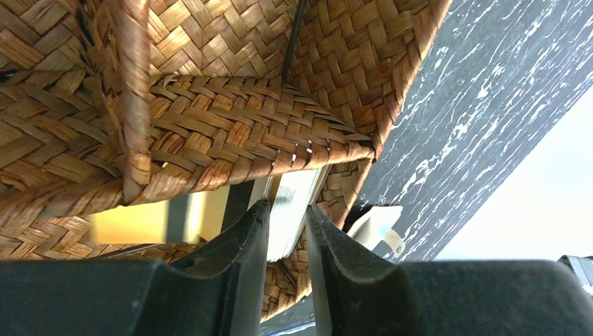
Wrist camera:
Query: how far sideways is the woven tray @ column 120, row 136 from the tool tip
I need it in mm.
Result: left 43
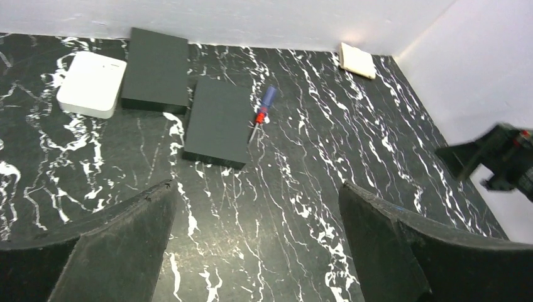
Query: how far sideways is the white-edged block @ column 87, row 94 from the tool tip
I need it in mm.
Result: left 256
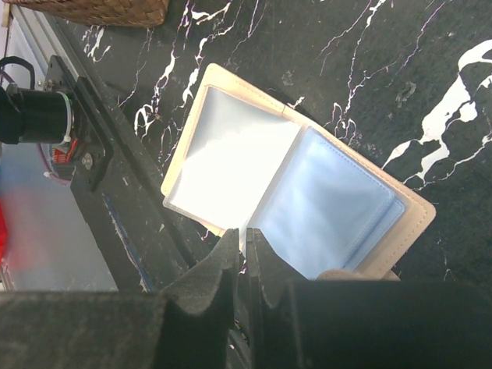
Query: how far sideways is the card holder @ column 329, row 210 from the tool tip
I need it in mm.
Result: right 54
